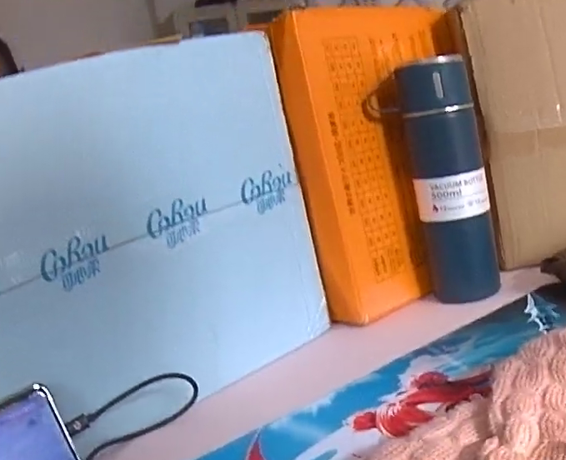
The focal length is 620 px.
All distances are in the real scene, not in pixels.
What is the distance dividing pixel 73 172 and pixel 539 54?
1.426 feet

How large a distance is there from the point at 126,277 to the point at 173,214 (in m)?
0.06

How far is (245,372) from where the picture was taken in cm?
50.6

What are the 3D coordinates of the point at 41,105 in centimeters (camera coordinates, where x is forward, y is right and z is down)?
(41.2, -17.3, -9.1)

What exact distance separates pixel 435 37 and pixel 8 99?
415 millimetres

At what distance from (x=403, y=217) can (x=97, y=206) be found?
285mm

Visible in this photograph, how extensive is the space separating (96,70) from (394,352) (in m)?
0.31

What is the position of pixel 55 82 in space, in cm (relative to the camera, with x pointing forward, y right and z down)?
(41.9, -16.6, -10.8)

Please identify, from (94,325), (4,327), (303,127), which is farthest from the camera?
(303,127)

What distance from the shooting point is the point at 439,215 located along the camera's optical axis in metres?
0.54

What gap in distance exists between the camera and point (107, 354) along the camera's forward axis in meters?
0.43

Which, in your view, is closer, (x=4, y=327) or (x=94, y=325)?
(x=4, y=327)

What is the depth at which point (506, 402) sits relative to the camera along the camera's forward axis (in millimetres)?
296

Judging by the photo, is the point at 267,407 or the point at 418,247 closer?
the point at 267,407

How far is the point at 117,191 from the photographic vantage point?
446mm

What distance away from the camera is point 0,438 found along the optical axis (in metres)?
0.37

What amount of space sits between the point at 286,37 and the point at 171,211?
0.594ft

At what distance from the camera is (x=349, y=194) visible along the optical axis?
1.787 ft

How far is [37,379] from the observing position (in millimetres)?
400

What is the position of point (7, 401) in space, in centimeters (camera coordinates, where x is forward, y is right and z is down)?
(37.8, -19.0, 10.4)

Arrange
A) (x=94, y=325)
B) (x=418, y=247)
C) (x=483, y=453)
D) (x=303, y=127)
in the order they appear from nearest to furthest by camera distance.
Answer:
(x=483, y=453) → (x=94, y=325) → (x=303, y=127) → (x=418, y=247)

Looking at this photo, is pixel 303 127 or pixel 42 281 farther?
pixel 303 127

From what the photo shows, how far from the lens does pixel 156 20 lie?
4055mm
